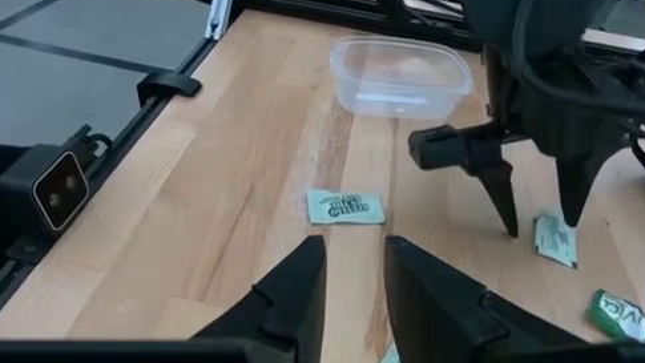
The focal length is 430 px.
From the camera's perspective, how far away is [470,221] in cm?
36.0

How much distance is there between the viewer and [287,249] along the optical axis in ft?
1.025

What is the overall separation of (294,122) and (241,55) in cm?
14.1

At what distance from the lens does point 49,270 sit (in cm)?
27.2

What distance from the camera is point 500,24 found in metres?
0.225

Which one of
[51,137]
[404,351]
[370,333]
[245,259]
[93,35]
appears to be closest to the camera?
[404,351]

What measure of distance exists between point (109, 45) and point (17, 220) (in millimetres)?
2031

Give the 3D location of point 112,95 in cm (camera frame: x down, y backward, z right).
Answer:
(-35.4, -172.3, -86.0)

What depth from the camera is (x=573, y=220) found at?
33.9 centimetres

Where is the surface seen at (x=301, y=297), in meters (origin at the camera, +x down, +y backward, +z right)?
(0.019, -0.072, -0.004)

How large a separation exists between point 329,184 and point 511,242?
0.505 ft

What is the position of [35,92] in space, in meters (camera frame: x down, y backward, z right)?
(-0.357, -1.670, -1.150)

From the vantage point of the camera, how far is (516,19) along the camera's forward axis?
0.221 m

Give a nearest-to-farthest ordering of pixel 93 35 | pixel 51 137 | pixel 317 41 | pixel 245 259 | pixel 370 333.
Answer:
pixel 370 333 → pixel 245 259 → pixel 317 41 → pixel 51 137 → pixel 93 35

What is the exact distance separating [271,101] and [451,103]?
0.607 ft

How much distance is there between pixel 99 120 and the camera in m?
1.603

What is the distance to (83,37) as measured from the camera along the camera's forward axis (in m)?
2.021

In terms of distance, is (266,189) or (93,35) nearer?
(266,189)

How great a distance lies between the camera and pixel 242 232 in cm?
31.8

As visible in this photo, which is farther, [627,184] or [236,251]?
[627,184]

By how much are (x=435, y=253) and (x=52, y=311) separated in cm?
26.1

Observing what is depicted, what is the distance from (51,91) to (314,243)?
1.969 metres
